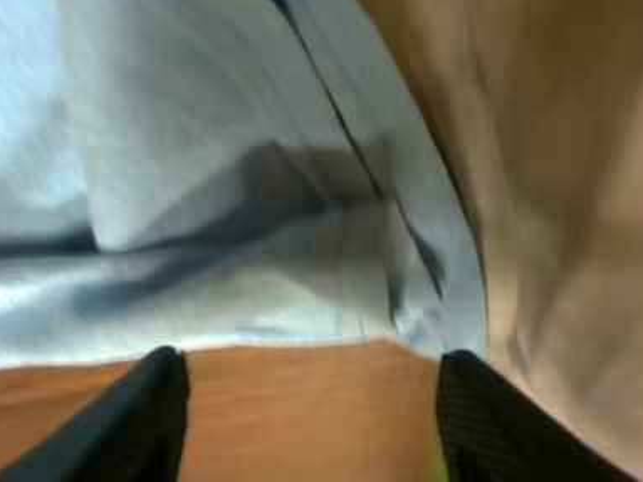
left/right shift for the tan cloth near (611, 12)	1.7 inches to the right
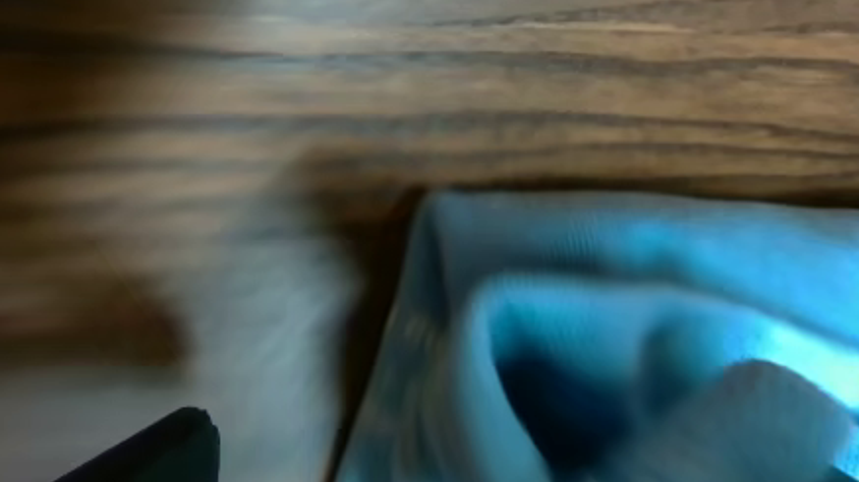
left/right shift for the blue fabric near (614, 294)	1.0 inches to the right
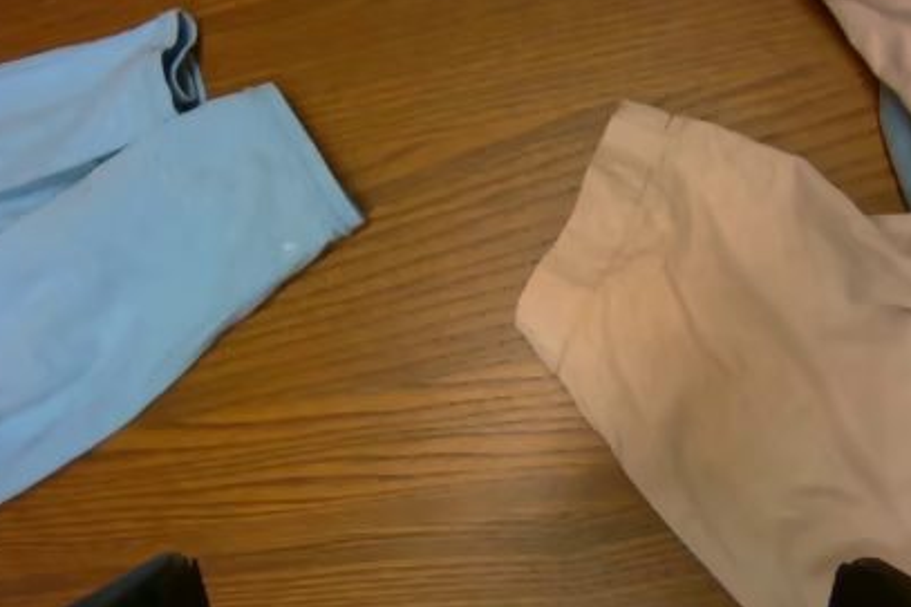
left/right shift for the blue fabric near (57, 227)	9.3 inches to the left
